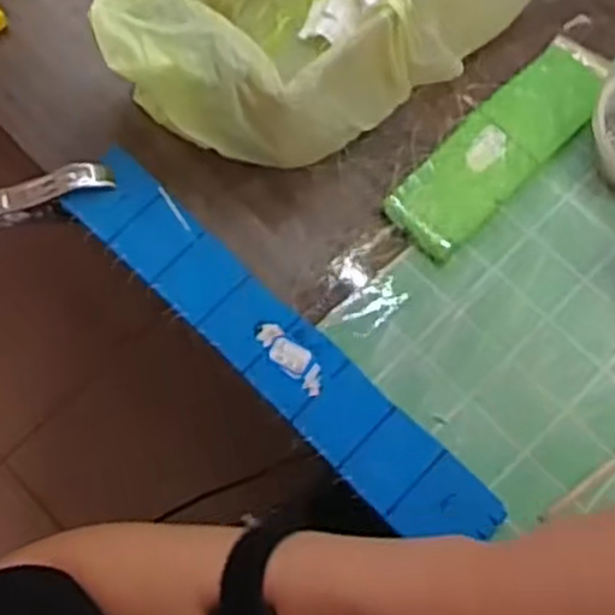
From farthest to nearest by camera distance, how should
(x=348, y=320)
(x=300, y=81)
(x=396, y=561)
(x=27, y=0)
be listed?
(x=27, y=0) > (x=348, y=320) > (x=300, y=81) > (x=396, y=561)

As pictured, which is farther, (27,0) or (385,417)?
(27,0)

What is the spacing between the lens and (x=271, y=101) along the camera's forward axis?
51.1 centimetres

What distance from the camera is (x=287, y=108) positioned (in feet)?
1.665

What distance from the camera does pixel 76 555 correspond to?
0.419m

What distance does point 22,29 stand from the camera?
614mm

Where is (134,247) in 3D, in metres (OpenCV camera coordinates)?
(-0.114, -0.040, 0.559)

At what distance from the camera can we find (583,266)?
1.898ft

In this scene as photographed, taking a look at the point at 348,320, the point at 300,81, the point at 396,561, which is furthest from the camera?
the point at 348,320

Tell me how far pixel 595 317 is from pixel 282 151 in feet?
0.755

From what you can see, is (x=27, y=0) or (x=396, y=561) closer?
(x=396, y=561)

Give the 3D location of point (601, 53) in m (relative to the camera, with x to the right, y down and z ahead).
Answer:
(0.210, -0.182, 0.621)

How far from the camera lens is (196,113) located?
0.529 meters

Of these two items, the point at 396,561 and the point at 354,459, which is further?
the point at 354,459

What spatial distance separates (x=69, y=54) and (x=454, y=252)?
12.25 inches

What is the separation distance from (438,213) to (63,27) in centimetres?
30.6

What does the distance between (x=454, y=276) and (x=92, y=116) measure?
0.278m

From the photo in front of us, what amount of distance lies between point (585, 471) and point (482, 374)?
8.4 centimetres

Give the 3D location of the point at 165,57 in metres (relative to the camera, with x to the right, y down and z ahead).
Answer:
(-0.084, -0.148, 0.499)

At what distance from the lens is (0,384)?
1.224m

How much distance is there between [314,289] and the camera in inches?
22.26

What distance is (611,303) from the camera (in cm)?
57.1

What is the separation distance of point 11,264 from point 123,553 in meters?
0.918
